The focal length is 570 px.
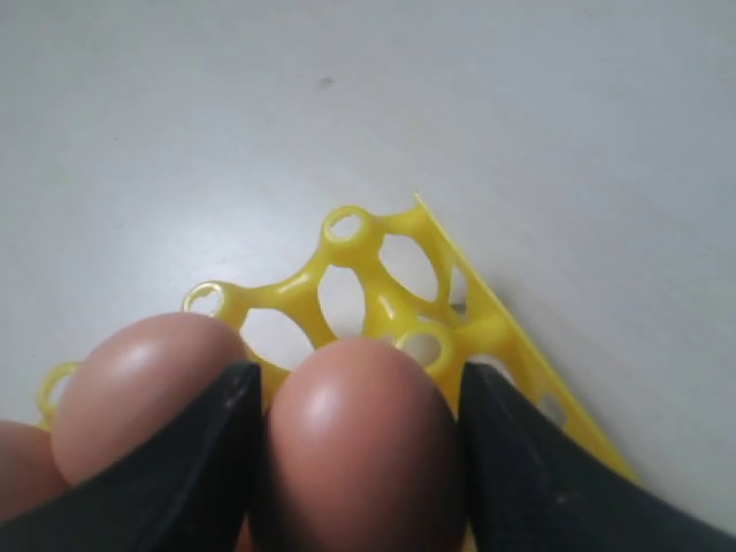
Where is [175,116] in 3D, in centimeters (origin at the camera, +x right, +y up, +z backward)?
(-9.9, 7.0, -29.5)

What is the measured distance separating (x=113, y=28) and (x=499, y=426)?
0.357 metres

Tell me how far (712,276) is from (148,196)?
9.19 inches

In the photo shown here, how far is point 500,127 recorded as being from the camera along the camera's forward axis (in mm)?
237

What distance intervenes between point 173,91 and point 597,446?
267mm

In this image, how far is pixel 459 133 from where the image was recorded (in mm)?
241

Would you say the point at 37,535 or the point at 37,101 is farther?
the point at 37,101

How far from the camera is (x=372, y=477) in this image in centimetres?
9.4

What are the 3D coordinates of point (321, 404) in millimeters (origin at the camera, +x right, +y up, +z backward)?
(-8, -27, -101)

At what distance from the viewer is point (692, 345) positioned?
0.174 meters

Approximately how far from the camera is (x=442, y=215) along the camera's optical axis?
0.223m

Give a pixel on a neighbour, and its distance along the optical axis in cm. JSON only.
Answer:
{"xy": [143, 392], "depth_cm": 13.2}

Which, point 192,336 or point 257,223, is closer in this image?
point 192,336

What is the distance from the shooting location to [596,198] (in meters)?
0.208

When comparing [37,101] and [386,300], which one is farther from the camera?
[37,101]

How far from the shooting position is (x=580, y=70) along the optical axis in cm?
24.1

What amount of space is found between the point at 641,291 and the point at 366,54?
17.1 centimetres

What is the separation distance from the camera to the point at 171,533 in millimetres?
66
